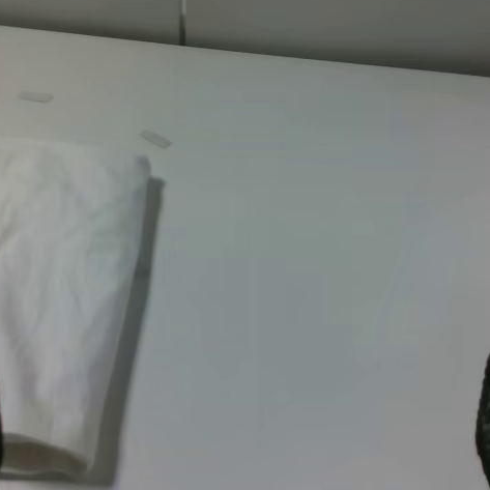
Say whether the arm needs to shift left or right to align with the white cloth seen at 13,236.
Left

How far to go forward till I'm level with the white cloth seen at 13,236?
~29.0 centimetres

